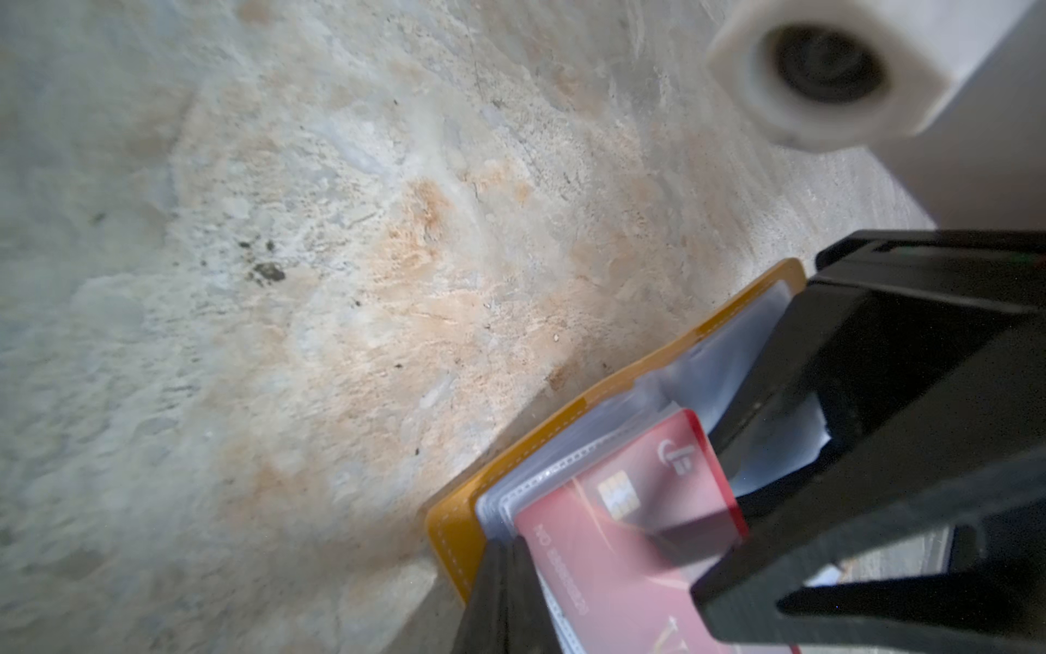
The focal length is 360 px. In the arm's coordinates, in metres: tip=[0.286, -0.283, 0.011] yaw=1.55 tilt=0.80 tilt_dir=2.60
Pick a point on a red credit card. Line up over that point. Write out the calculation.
Red credit card: pixel (617, 526)
Going straight down, the gripper lands at: (487, 551)
Error right in the image: about 0.024 m
Error up in the image: about 0.008 m
Image right, in the arm's axes = (cos(yaw), sin(yaw)) = (cos(1.55), sin(1.55)) = (0.021, 1.000)
Image up, in the arm's axes = (-sin(yaw), cos(yaw)) = (-1.000, 0.021)
Move = error right * image right + error up * image up = 0.024 * (0.021, 1.000) + 0.008 * (-1.000, 0.021) = (-0.007, 0.024) m
Target = tip + move = (0.286, -0.283) + (-0.007, 0.024) = (0.279, -0.259) m
Distance to move = sqrt((-0.007)^2 + 0.024^2) = 0.025 m
Lined up to begin with (within 0.02 m)? 0.025 >= 0.02, so no
